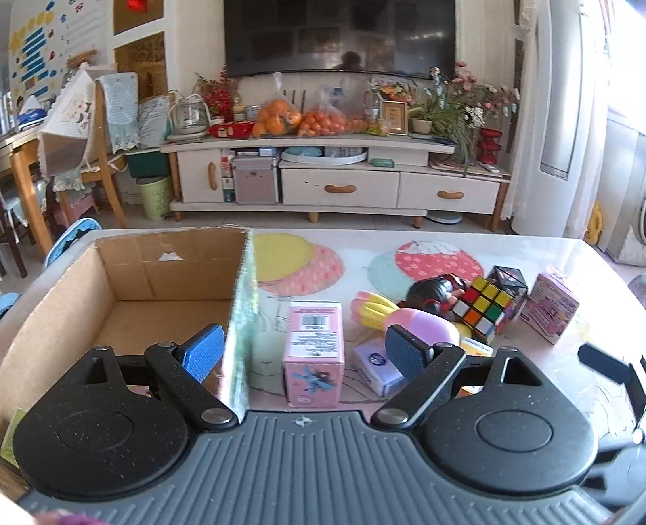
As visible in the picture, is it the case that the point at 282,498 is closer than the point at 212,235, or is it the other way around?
the point at 282,498

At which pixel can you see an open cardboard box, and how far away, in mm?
[121,291], 359 mm

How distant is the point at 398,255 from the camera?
1.381 feet

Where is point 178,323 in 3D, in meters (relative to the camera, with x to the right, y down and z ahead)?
(-0.145, 0.064, 0.336)

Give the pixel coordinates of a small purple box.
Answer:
(376, 366)

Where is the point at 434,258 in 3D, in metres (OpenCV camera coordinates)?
(0.193, -0.017, 0.411)

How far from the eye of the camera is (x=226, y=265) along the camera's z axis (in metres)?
0.34

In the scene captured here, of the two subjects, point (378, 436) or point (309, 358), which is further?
point (309, 358)

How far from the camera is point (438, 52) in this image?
114.1 cm

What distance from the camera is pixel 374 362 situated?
261mm

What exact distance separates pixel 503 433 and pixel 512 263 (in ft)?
1.45

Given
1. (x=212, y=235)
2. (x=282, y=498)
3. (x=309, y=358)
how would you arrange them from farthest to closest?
(x=212, y=235) → (x=309, y=358) → (x=282, y=498)

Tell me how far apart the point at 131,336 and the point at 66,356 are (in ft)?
0.29

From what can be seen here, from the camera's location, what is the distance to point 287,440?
5.4 cm

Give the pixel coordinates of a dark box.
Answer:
(509,283)

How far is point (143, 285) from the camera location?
35.5 cm

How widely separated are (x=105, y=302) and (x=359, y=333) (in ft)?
1.05

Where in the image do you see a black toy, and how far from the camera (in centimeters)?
[434, 293], 30.6 centimeters

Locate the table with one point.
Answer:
(565, 259)

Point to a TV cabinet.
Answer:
(339, 170)

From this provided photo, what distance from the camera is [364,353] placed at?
0.890ft

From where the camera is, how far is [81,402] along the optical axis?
56 mm
